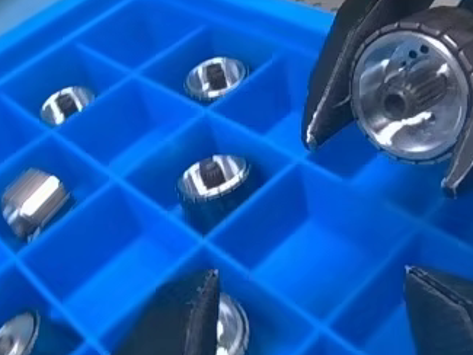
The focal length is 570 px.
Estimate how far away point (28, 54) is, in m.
0.30
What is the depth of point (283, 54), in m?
0.27
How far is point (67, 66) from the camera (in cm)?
31.0
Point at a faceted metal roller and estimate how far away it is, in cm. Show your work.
Location: (37, 197)
Endpoints: (10, 224), (56, 178)
Size in the image = sqrt((56 - 10)^2 + (224 - 178)^2) = 65 px
Real size: about 2.8 cm
Depth = focal length * real size / size in the image = 570 * 2.8 / 65 = 24.6 cm
